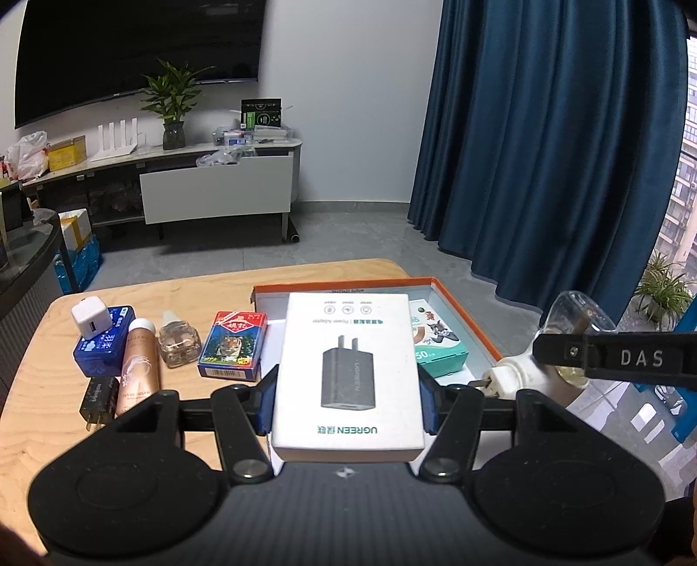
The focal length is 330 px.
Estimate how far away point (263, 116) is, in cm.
128.4
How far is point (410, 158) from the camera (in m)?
1.672
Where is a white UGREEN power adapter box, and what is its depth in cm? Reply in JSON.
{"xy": [347, 388], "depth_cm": 11.8}
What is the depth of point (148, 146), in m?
1.190
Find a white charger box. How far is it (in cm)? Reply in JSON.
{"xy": [90, 315], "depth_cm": 24.9}
